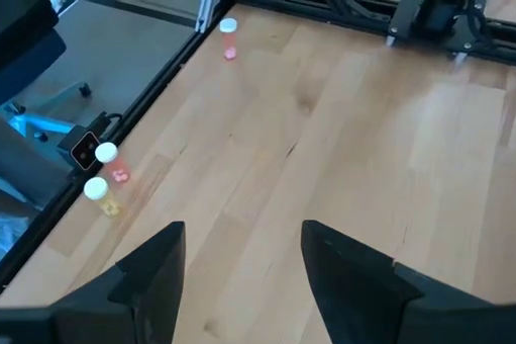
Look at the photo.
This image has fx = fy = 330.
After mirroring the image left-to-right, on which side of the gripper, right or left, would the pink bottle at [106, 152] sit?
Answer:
right
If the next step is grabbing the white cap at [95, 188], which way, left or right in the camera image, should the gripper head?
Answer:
left
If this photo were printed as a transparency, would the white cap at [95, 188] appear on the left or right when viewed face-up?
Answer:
left
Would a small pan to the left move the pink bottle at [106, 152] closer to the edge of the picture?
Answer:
no
